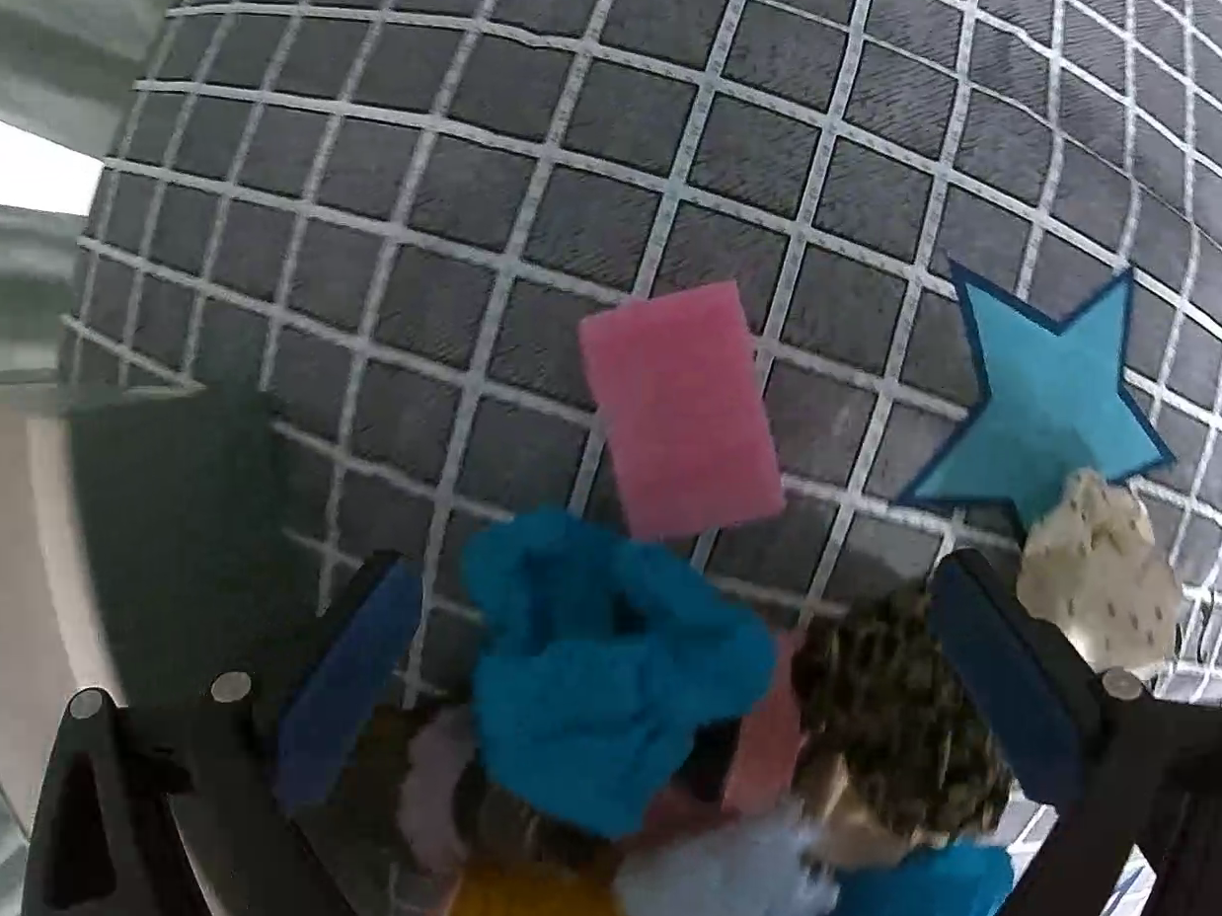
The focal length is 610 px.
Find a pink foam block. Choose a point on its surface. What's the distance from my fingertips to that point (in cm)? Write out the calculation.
Where the fingertips would meet: pixel (673, 539), depth ≈ 13.1 cm
Pink foam block: pixel (669, 365), depth ≈ 16.2 cm
Ahead = object depth − fingertip depth = 16.2 − 13.1 = 3.1 cm
Right of the fingertips ≈ -0.1 cm
Down from the fingertips ≈ -3.9 cm
Distance = √(ahead² + right² + down²) = √(3.1² + (-0.1)² + (-3.9)²) = 5.0 cm
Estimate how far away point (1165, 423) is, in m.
0.187
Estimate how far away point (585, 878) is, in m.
0.142
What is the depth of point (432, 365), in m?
0.181
